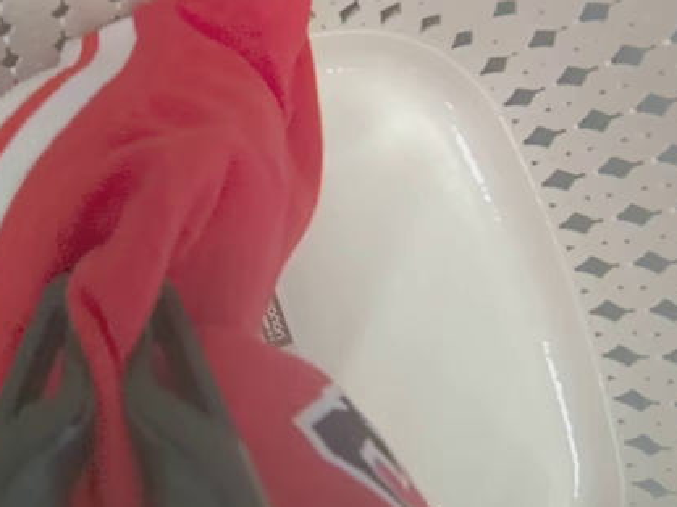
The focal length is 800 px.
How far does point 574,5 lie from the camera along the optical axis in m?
0.206

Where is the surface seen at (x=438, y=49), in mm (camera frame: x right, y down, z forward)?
(26, -57, 235)

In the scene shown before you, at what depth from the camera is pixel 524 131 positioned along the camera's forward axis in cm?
24.8

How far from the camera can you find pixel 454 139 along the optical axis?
0.257m

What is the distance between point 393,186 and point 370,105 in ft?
0.083

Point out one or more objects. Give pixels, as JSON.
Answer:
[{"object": "red garment", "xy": [163, 125]}]

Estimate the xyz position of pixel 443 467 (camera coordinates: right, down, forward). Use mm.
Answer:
(30, 65, 256)

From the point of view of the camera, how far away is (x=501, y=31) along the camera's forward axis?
8.80 inches

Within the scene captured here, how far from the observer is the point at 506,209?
0.856 feet

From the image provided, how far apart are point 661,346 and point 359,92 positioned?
10.6 cm

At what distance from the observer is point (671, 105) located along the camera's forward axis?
0.676 ft

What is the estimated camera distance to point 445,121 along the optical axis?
25.5 centimetres

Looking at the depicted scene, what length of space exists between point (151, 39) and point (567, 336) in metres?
0.162

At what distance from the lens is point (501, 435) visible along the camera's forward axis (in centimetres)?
26.2
